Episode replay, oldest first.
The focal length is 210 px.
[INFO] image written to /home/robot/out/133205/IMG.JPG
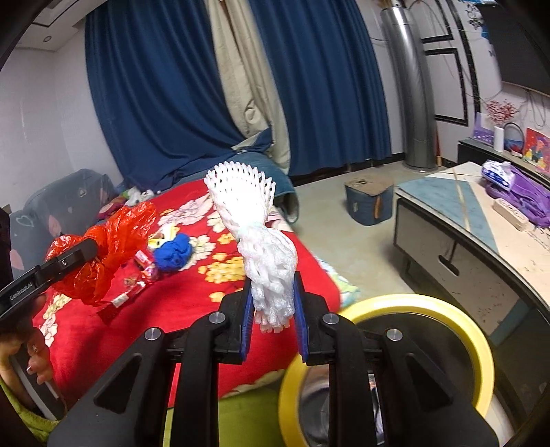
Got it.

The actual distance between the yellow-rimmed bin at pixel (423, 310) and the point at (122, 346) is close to 40.9 cm.
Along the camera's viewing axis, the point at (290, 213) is 115.0 cm out.
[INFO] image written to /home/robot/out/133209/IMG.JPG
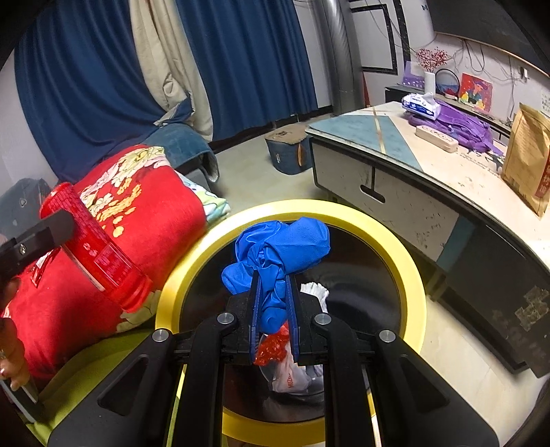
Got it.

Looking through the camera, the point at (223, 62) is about 138.2 cm away.
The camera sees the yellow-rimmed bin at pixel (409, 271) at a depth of 16.8 cm.
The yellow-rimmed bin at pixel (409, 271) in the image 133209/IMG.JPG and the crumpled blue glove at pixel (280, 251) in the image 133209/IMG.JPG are 14.1 cm apart.
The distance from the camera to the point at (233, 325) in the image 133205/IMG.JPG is 7.6 cm.
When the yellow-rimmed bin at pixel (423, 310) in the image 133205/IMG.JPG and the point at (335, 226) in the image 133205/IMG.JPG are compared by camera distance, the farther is the point at (335, 226) in the image 133205/IMG.JPG.
